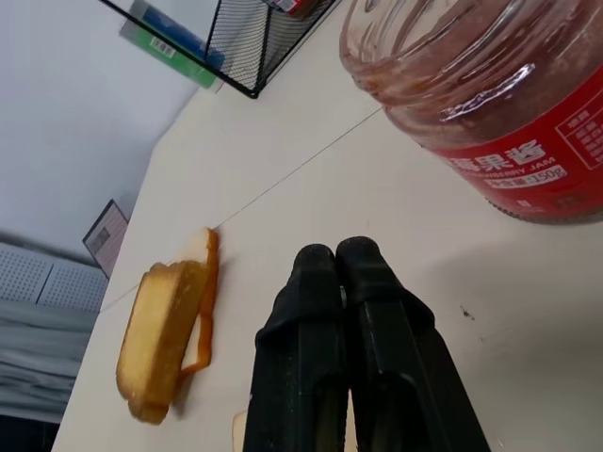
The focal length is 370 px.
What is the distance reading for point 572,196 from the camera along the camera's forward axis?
0.10 meters

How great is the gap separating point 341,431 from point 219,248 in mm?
270

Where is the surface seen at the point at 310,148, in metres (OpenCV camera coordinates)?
(0.010, -0.055, 0.260)

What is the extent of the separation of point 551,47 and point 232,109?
1.346ft

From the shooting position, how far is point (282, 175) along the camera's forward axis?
27.7 cm

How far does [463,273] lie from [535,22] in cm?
8.8

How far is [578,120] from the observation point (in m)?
0.08

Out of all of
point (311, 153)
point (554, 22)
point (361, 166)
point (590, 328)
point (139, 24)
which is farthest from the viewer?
point (139, 24)

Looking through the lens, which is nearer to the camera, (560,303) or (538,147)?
(538,147)

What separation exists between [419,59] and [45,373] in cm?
140.5

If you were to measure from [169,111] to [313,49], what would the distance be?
48.3 centimetres

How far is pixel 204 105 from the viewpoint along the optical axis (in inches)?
22.12

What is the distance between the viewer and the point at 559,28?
0.07 metres

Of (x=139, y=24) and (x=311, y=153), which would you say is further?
(x=139, y=24)

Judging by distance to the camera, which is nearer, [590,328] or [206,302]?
[590,328]

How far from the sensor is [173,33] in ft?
1.58

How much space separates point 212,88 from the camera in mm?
534

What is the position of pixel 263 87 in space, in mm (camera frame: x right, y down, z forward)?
(-35, -148, 390)

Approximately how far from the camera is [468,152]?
9.2 centimetres

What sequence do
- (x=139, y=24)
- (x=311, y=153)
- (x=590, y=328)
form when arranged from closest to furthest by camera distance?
(x=590, y=328)
(x=311, y=153)
(x=139, y=24)

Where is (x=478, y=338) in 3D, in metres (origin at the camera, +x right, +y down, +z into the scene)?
(0.060, 0.037, 0.121)

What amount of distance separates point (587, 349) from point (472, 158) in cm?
6.0

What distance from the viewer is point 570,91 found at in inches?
2.91
